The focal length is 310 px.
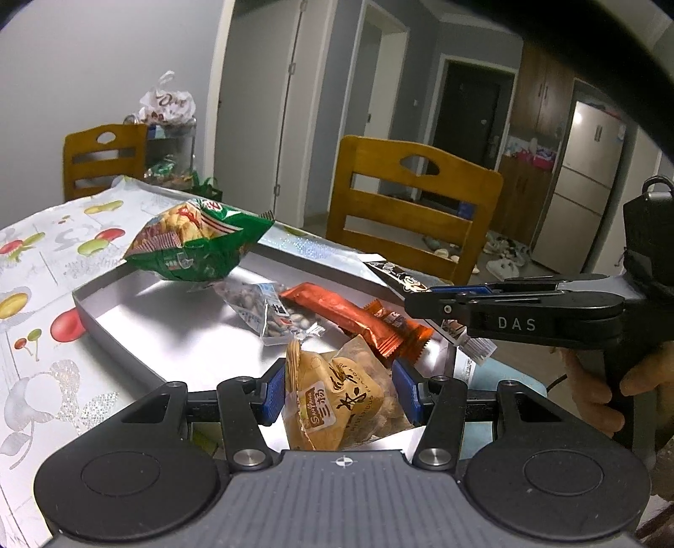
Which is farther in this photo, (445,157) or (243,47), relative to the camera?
(243,47)

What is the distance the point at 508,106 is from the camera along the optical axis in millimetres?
3061

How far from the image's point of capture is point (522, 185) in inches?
118.45

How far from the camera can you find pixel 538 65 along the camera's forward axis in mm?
2268

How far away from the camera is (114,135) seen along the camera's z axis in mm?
950

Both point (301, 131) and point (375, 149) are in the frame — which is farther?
point (301, 131)

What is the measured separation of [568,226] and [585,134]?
0.98 meters

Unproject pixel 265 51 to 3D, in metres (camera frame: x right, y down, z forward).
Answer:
(-0.659, -1.959, 1.994)

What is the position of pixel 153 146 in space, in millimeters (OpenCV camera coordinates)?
(-878, -659, 1144)

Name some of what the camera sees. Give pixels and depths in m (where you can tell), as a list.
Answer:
- tan snack bag (333, 401): 0.116 m
- clear nut packet (270, 312)
- green chip bag (197, 240): 0.223 m
- shallow grey tray (108, 333): 0.177 m

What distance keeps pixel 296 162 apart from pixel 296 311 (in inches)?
93.28

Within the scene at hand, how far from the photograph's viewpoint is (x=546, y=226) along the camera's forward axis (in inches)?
106.03

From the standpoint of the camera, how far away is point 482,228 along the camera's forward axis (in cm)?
74.1

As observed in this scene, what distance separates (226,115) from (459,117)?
284.4cm

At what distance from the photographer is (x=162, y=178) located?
1200 millimetres

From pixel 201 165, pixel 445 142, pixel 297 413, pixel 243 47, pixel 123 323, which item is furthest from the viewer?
pixel 445 142

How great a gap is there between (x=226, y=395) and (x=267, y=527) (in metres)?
0.06

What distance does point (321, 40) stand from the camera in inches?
71.65
